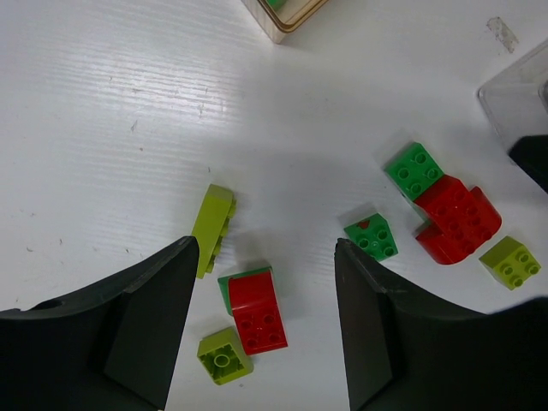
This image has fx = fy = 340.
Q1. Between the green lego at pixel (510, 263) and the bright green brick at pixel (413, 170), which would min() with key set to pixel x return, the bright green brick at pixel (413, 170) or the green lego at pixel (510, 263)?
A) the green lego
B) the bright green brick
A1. B

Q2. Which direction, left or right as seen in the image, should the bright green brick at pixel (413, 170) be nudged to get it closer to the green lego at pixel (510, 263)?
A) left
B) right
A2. B

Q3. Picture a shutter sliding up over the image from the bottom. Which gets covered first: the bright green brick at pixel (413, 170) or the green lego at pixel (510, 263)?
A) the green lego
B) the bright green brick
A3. A

